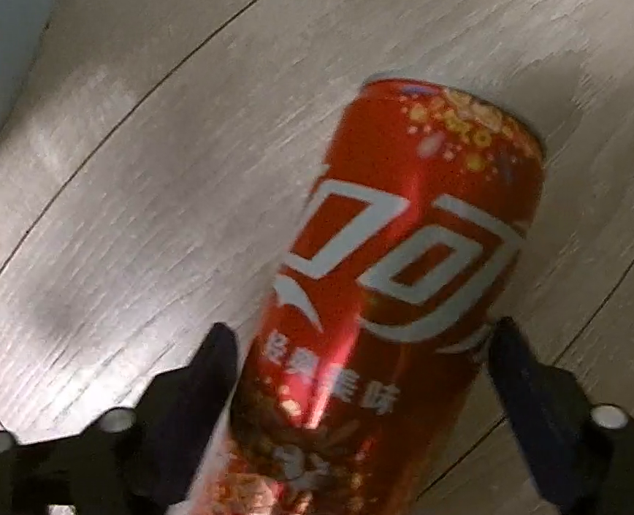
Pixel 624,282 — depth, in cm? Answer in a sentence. Looking through the camera, pixel 624,282 is about 13.3 cm away.
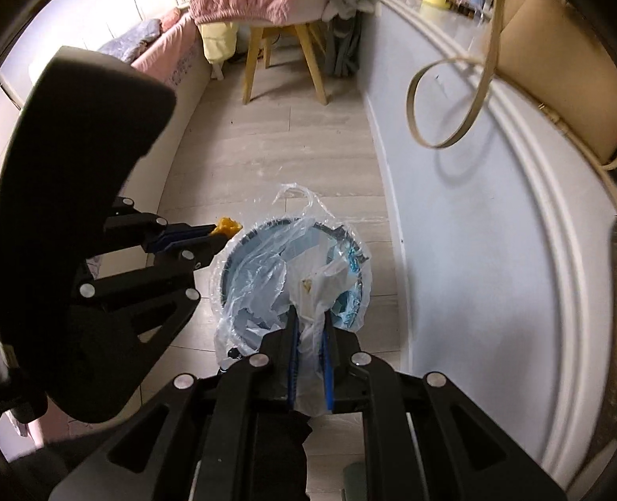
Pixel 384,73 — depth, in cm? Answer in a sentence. Looking through the camera, pixel 384,73 is about 59.8 cm away.
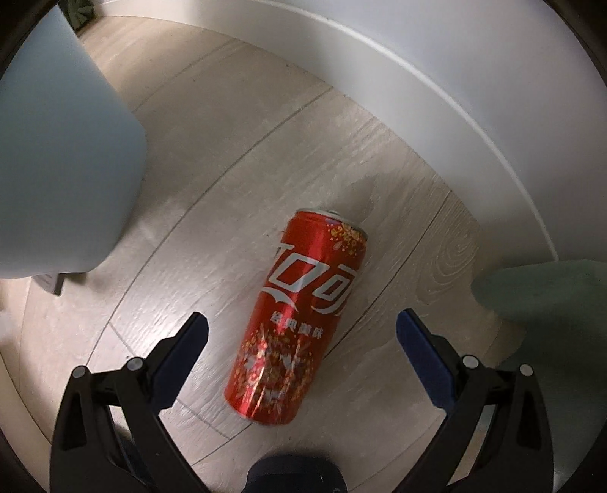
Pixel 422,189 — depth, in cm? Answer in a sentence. Looking through the camera, pixel 422,189 is about 21.1 cm away.
